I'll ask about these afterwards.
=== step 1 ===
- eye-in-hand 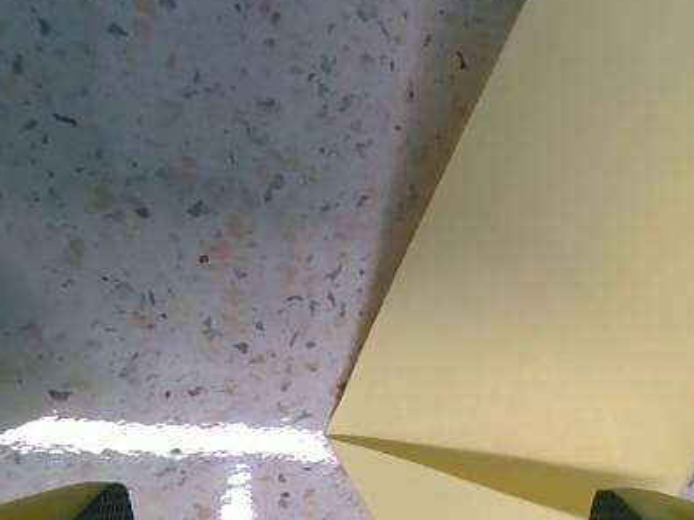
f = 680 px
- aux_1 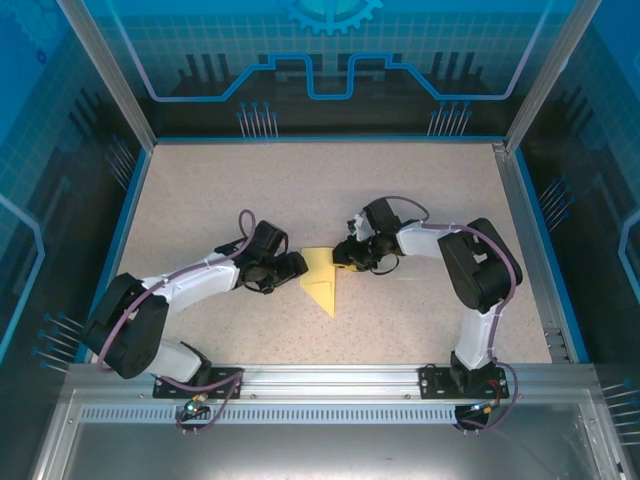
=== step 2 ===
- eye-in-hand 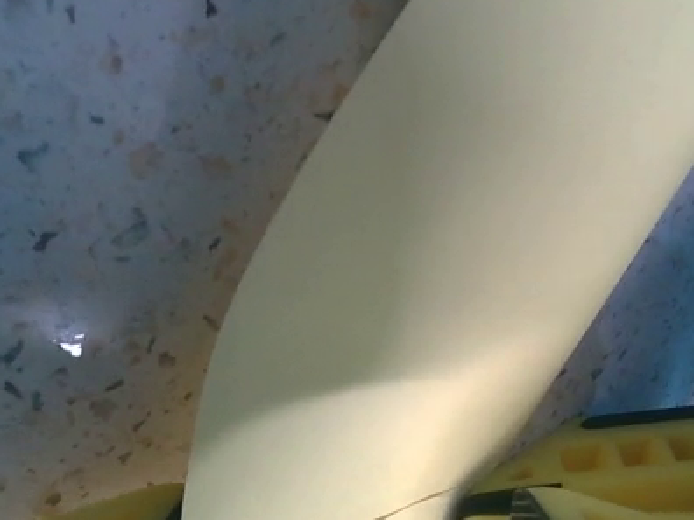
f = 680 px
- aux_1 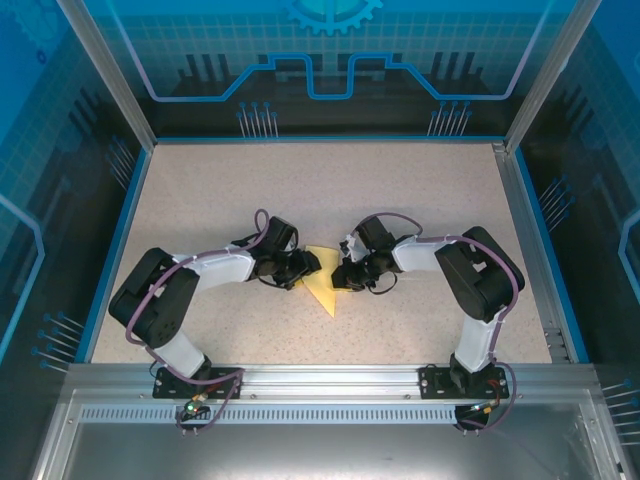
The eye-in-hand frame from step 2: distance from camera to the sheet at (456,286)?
It's roughly 0.112 metres from the lens.
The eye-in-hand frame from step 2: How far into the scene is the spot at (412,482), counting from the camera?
0.126 metres from the camera.
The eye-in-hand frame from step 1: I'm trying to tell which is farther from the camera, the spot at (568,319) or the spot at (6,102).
The spot at (568,319).
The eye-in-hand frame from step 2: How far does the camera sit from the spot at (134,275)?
Maybe 0.084 metres.
